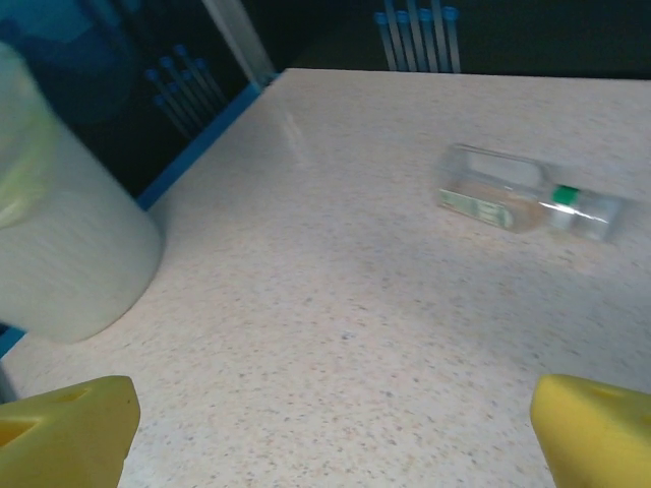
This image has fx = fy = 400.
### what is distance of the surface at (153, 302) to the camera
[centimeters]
approximately 52.4cm

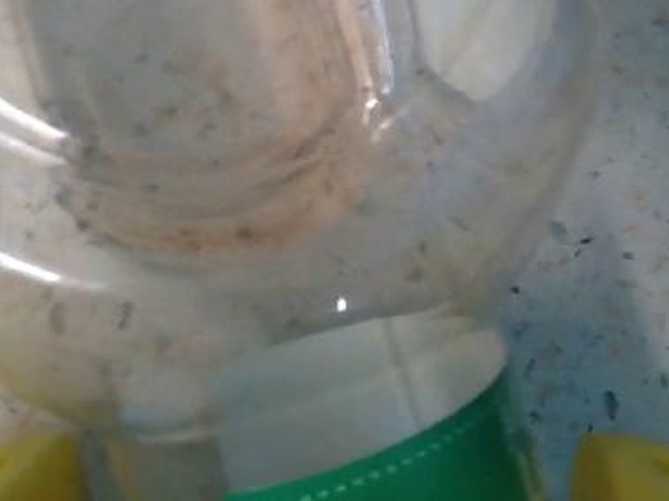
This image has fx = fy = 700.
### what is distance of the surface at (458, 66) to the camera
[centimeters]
approximately 10.4cm

